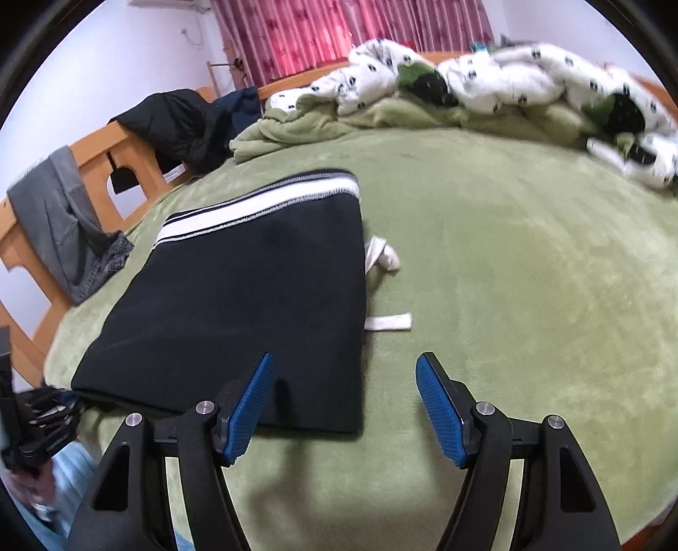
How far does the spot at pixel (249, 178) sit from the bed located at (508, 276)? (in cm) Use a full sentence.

A straight line from the bed located at (508, 276) to the spot at pixel (249, 178) would be 62.2 centimeters long.

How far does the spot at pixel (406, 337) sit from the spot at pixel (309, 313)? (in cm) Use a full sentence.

A straight line from the spot at pixel (309, 313) to the spot at pixel (406, 337) would be 7.0 centimeters long.

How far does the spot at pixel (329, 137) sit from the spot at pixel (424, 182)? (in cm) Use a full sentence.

A straight line from the spot at pixel (424, 182) to the spot at pixel (329, 137) would be 47.8 centimeters long.

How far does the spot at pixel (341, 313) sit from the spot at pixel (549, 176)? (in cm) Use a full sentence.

A straight line from the spot at pixel (549, 176) to the spot at pixel (341, 313) would be 43.8 centimeters long.

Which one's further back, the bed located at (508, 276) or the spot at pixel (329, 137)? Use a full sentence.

Of the bed located at (508, 276) and the spot at pixel (329, 137), the camera is farther from the spot at pixel (329, 137).

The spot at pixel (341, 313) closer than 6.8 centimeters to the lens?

no

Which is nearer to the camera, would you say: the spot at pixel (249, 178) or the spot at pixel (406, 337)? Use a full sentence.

Comparing the spot at pixel (249, 178) with the spot at pixel (406, 337), the nearer to the camera is the spot at pixel (406, 337).

